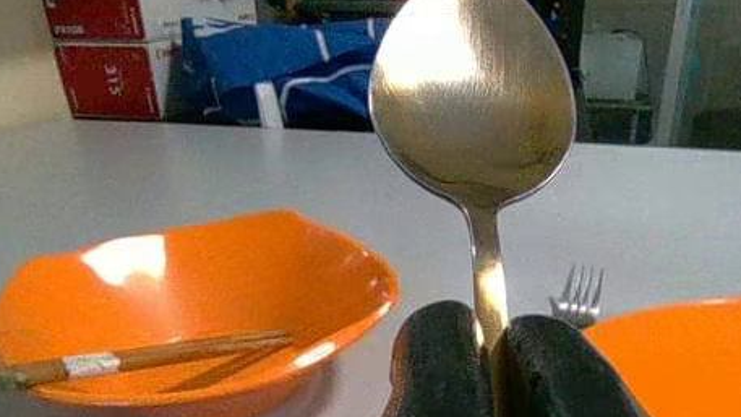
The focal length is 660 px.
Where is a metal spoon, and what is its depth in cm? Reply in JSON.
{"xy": [471, 96], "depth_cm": 13.2}
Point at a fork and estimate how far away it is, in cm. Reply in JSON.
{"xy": [576, 307], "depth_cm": 39.8}
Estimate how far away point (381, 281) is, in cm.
33.5
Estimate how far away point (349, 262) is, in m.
0.366
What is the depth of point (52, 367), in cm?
25.9
